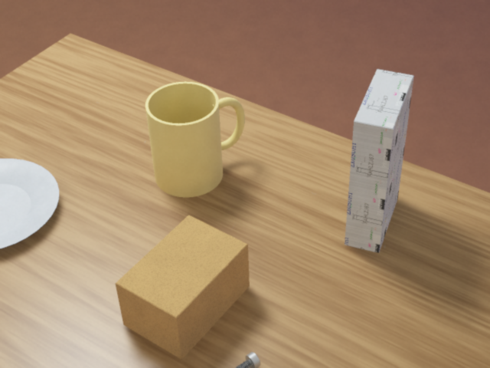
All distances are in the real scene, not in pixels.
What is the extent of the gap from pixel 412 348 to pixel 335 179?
255 millimetres

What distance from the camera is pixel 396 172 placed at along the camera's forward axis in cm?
88.6

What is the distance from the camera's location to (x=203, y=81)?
2407 millimetres

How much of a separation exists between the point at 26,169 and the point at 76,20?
1795mm

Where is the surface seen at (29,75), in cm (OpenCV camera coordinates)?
(-30.5, -15.3, 116.6)

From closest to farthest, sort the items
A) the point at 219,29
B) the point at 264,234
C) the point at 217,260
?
the point at 217,260 < the point at 264,234 < the point at 219,29

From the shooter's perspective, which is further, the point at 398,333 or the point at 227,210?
the point at 227,210

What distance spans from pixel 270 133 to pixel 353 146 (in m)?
0.26

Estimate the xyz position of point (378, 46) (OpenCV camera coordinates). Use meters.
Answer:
(0.409, -0.421, 2.523)

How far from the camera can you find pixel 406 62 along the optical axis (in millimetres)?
2453

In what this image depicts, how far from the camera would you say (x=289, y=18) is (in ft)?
8.74

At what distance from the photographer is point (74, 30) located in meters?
2.64

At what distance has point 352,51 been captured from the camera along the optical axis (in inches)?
98.60

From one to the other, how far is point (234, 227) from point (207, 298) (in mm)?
152

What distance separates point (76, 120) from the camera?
1084 millimetres

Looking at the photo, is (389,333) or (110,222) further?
(110,222)

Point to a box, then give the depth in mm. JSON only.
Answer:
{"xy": [377, 159], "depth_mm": 807}

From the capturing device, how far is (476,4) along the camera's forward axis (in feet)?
8.83
